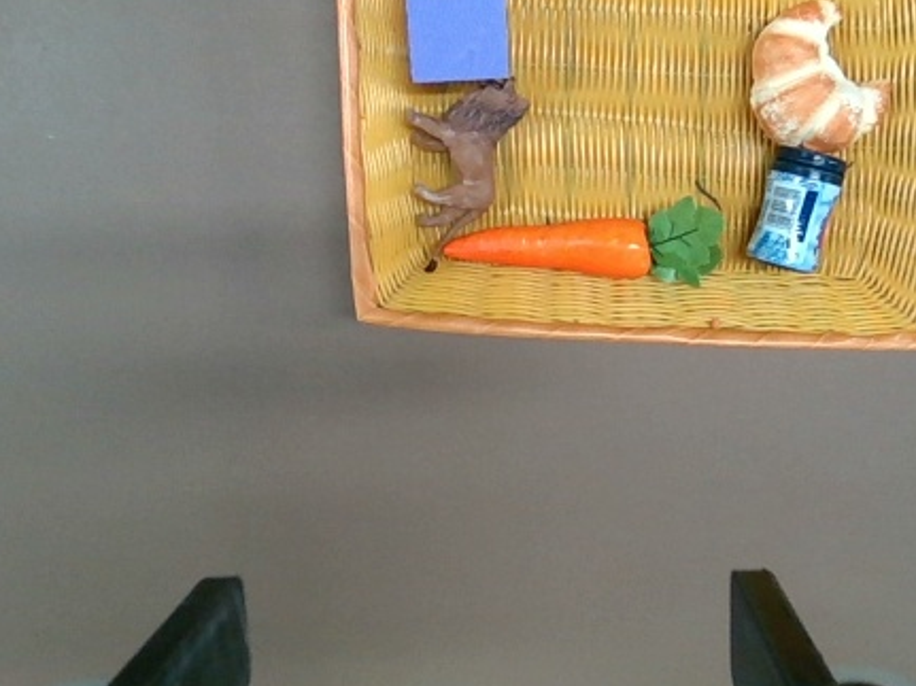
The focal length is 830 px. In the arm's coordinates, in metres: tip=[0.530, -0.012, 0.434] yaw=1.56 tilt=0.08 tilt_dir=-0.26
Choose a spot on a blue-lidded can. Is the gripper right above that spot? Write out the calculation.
Blue-lidded can: pixel (804, 185)
Spot straight below the gripper: (536, 257)
Offset right in the picture ≈ 0.176 m
Offset up in the picture ≈ 0.048 m
Picture right, in the arm's axes = (cos(yaw), sin(yaw)) = (cos(1.56), sin(1.56)) = (0.011, 1.000)
Picture up, in the arm's axes = (-sin(yaw), cos(yaw)) = (-1.000, 0.011)
Move = offset right × picture right + offset up × picture up = 0.176 × (0.011, 1.000) + 0.048 × (-1.000, 0.011) = (-0.046, 0.177) m
Goal = tip + move = (0.530, -0.012) + (-0.046, 0.177) = (0.484, 0.165) m
Length of the move = √((-0.046)² + 0.177²) = 0.183 m
Lined up (within 0.02 m)? 0.183 ≥ 0.02, so no
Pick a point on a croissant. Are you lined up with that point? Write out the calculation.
Croissant: pixel (808, 107)
Spot straight below the gripper: (536, 257)
Offset right in the picture ≈ 0.176 m
Offset up in the picture ≈ 0.099 m
Picture right, in the arm's axes = (cos(yaw), sin(yaw)) = (cos(1.56), sin(1.56)) = (0.011, 1.000)
Picture up, in the arm's axes = (-sin(yaw), cos(yaw)) = (-1.000, 0.011)
Move = offset right × picture right + offset up × picture up = 0.176 × (0.011, 1.000) + 0.099 × (-1.000, 0.011) = (-0.097, 0.177) m
Goal = tip + move = (0.530, -0.012) + (-0.097, 0.177) = (0.433, 0.165) m
Length of the move = √((-0.097)² + 0.177²) = 0.202 m
Lined up (within 0.02 m)? 0.202 ≥ 0.02, so no
